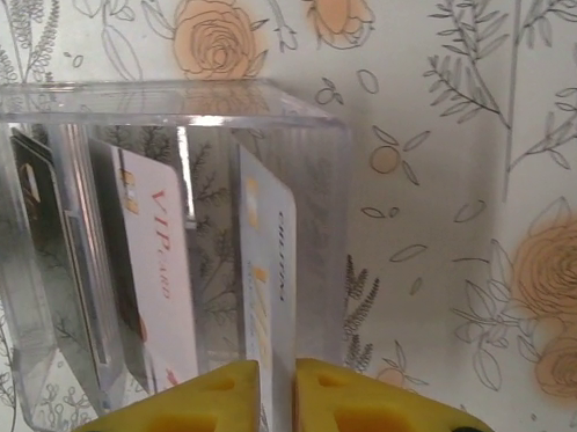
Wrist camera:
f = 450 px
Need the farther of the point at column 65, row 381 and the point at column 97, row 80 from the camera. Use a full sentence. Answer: Looking at the point at column 65, row 381 and the point at column 97, row 80, the one further back is the point at column 65, row 381.
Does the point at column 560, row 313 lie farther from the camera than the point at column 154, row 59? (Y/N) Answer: Y
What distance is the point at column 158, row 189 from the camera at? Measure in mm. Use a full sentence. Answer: The point at column 158, row 189 is at a depth of 104 millimeters.
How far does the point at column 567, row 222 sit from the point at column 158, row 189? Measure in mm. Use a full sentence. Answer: The real-world distance between the point at column 158, row 189 and the point at column 567, row 222 is approximately 132 millimeters.
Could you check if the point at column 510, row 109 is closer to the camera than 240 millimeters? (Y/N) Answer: Y
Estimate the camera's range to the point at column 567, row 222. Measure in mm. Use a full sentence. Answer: The image puts the point at column 567, row 222 at a depth of 152 millimeters.
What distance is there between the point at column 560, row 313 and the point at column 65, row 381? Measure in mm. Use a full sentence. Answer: The estimated distance from the point at column 65, row 381 to the point at column 560, row 313 is 201 millimeters.
